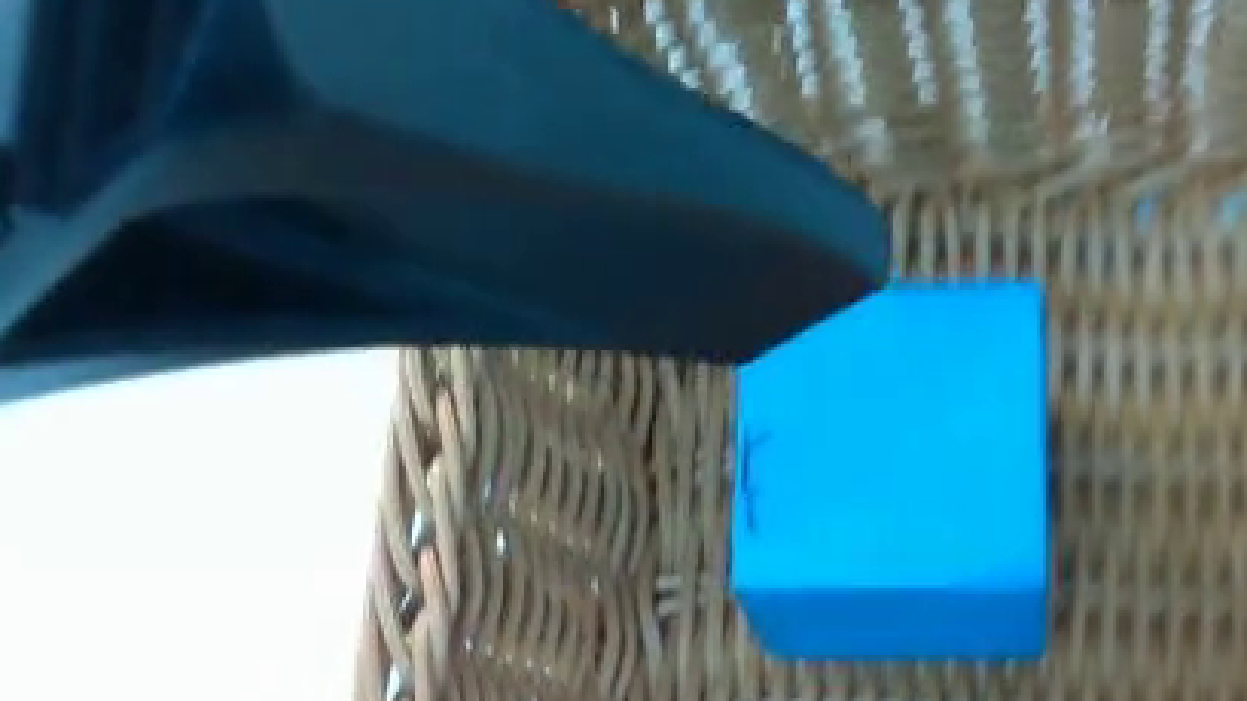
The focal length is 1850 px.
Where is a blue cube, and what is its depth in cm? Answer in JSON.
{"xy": [894, 525], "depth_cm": 28.2}
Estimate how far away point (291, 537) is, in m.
0.359
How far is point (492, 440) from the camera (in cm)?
30.2
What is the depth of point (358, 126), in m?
0.101
